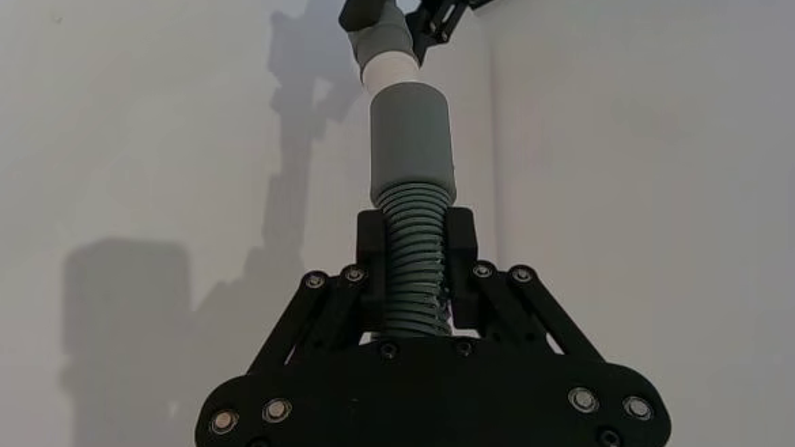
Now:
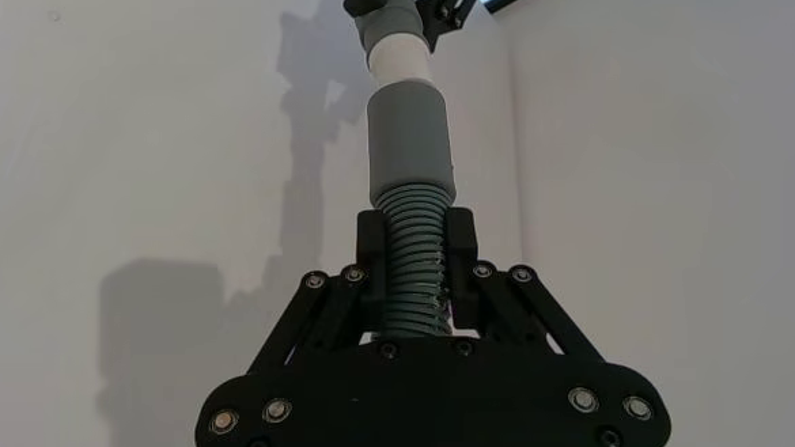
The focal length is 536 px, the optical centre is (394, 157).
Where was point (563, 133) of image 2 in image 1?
[540, 131]
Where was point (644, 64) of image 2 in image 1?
[620, 66]
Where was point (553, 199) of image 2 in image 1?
[529, 194]
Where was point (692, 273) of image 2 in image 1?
[656, 269]
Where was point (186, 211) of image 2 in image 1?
[180, 206]
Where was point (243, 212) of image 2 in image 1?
[234, 207]
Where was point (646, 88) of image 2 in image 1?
[620, 90]
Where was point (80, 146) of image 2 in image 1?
[81, 144]
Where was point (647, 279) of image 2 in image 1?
[614, 273]
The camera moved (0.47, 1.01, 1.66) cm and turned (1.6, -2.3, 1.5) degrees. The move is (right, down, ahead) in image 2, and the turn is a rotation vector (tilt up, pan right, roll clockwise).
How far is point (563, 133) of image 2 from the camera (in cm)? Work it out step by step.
Same point in image 1: (540, 131)
Lens distortion: small
Without the rotation = (540, 131) rotated by (-1.6, 2.3, -1.5) degrees = (563, 142)
Disparity in y = 142 − 133 = 9 px, too small to triangulate
Depth ≈ 71.7 cm
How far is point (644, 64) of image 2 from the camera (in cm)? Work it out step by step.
Same point in image 1: (620, 66)
Lens distortion: small
Without the rotation = (620, 66) rotated by (-1.6, 2.3, -1.5) degrees = (642, 74)
Disparity in y = 74 − 64 = 10 px
Pixels from centre = 74 − 157 = -83 px
Depth = (focal length × move down − pixels from centre × move ahead) ÷ disparity = (536 × 1.01 − (-83) × 1.66) ÷ 10 = (541.36 − (-137.78)) ÷ 10 = 679.14 ÷ 10 = 67.9 cm
